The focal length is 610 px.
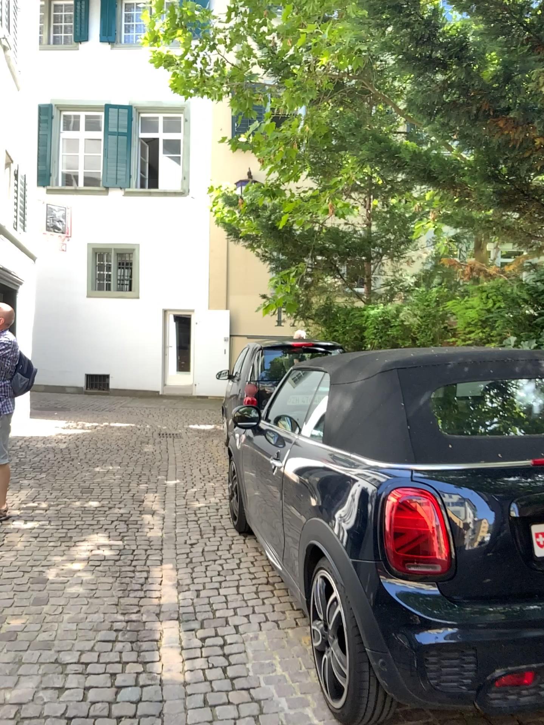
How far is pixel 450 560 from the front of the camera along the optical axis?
1998mm

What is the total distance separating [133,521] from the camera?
193 inches

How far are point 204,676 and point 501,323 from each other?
3280mm

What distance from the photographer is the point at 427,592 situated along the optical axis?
1973 millimetres

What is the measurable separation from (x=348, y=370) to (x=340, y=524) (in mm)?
764

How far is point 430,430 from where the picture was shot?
2.27 m

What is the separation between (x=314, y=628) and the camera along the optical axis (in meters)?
2.54

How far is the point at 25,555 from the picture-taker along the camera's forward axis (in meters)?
3.99

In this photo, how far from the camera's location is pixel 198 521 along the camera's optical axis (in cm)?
498

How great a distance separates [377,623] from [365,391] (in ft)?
3.08

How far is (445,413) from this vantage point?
2.32 metres

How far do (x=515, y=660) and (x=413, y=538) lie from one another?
49 cm

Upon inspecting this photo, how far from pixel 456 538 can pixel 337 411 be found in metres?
0.80

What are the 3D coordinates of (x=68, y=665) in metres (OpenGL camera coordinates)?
(-0.91, -1.36, -2.70)

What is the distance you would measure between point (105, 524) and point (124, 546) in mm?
565

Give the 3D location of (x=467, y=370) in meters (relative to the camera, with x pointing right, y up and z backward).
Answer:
(0.81, -0.04, -2.53)

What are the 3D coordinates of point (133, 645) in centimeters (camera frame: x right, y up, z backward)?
(-67, -136, -290)

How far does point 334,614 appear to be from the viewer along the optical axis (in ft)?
7.48
